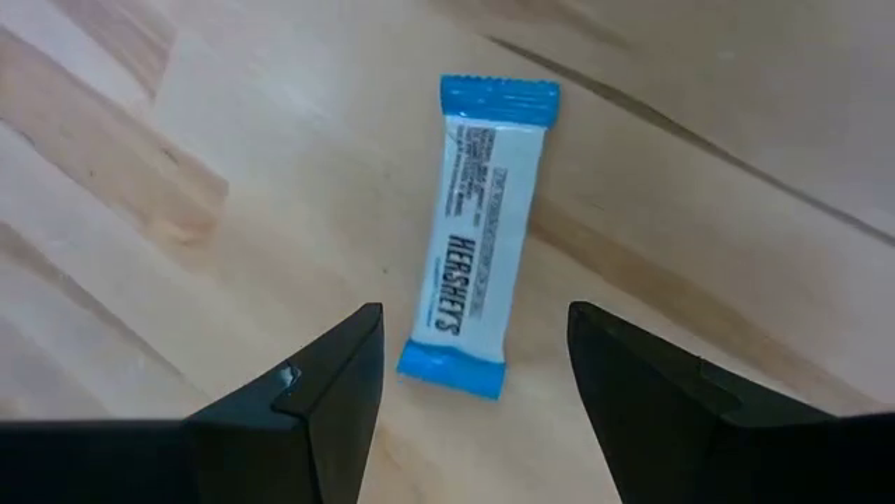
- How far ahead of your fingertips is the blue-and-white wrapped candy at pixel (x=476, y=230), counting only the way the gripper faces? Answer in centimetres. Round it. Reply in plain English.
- The gripper's remaining advance to be level with the blue-and-white wrapped candy at pixel (x=476, y=230) is 3 cm.
